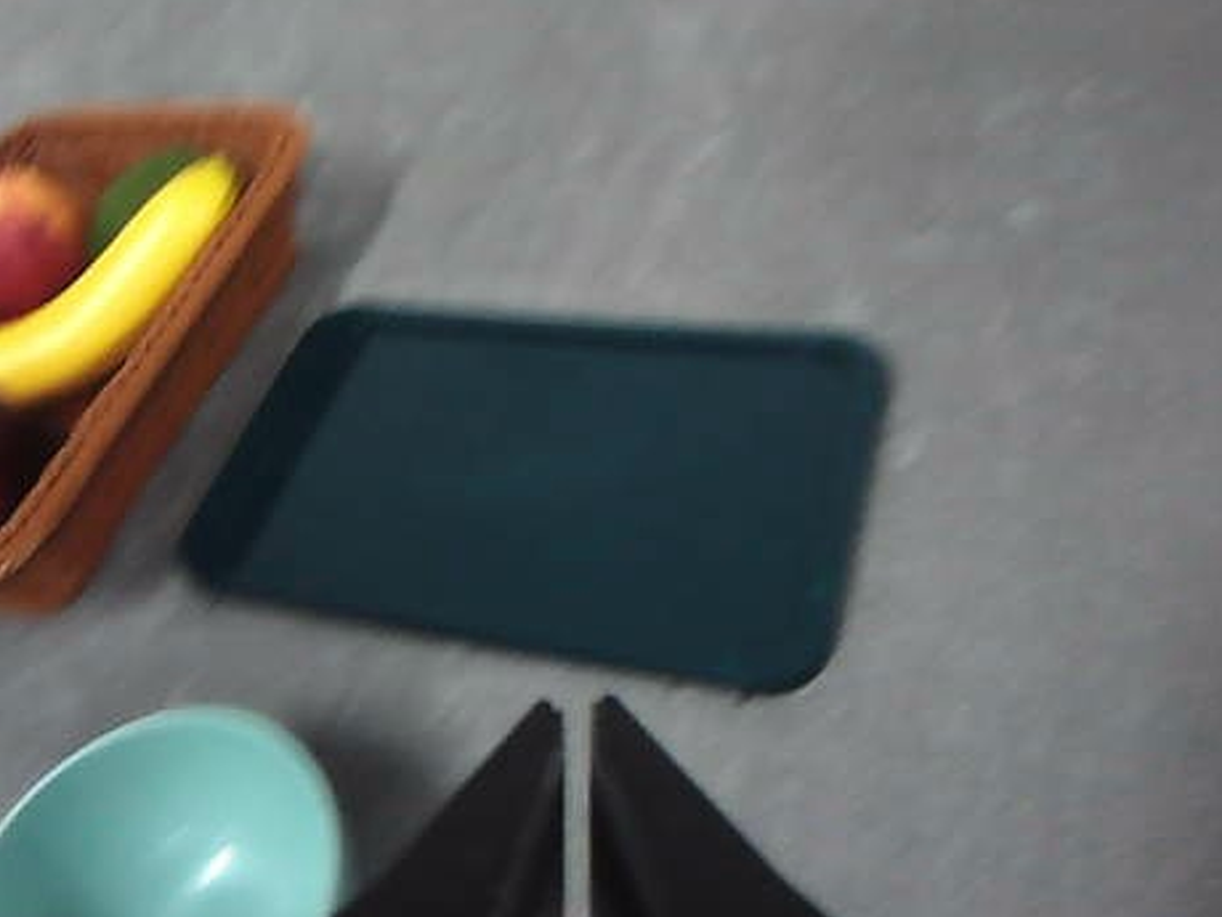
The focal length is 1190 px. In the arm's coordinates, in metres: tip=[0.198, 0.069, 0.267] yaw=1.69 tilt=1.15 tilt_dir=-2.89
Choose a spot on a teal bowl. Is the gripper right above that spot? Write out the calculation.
Teal bowl: pixel (168, 865)
Going straight down, the gripper lands: below the picture
Offset right in the picture ≈ -0.201 m
Offset up in the picture ≈ 0.107 m
Picture right, in the arm's axes = (cos(yaw), sin(yaw)) = (cos(1.69), sin(1.69)) = (-0.119, 0.993)
Picture up, in the arm's axes = (-sin(yaw), cos(yaw)) = (-0.993, -0.119)
Move = offset right * picture right + offset up * picture up = -0.201 * (-0.119, 0.993) + 0.107 * (-0.993, -0.119) = (-0.082, -0.212) m
New position = tip + move = (0.198, 0.069) + (-0.082, -0.212) = (0.116, -0.143) m
Distance to move = sqrt((-0.082)^2 + (-0.212)^2) = 0.227 m
Lined up (within 0.02 m)? 0.227 >= 0.02, so no
